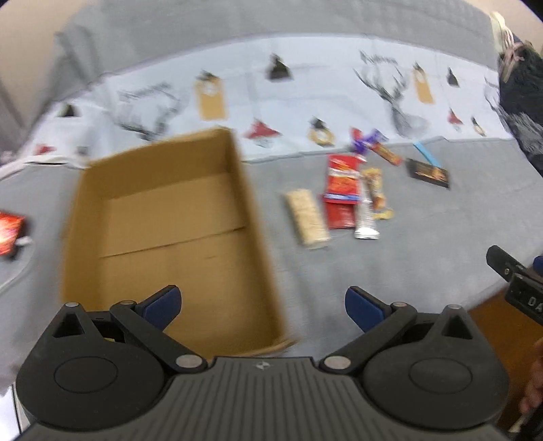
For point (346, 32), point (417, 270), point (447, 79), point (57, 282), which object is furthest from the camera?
point (447, 79)

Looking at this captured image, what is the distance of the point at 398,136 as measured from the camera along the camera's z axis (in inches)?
22.90

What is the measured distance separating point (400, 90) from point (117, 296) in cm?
82.6

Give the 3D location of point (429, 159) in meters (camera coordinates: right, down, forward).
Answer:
(0.438, -0.181, 0.556)

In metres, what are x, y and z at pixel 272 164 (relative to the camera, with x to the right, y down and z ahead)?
(0.016, -0.140, 0.550)

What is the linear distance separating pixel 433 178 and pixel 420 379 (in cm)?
61.6

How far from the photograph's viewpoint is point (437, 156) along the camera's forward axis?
564 mm

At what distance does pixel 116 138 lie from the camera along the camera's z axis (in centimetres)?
51.6

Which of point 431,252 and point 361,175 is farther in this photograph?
point 361,175

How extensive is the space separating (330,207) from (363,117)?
11.14 inches

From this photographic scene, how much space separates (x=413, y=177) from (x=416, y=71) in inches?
14.05

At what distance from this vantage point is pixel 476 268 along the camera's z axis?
15.72 inches

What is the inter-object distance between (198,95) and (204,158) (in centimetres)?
20.7

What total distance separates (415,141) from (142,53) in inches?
29.10

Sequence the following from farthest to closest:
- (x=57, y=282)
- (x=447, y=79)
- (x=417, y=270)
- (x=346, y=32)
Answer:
(x=447, y=79) → (x=346, y=32) → (x=417, y=270) → (x=57, y=282)

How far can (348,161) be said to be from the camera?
537 millimetres

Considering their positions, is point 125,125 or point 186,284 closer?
point 186,284

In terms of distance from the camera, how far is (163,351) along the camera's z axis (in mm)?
62

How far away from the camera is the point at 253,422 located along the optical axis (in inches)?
1.57

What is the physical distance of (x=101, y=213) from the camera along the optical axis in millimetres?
429

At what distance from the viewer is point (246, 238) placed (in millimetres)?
420

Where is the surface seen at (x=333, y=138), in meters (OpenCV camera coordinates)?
(0.166, -0.215, 0.574)

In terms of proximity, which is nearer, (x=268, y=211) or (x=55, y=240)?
(x=55, y=240)
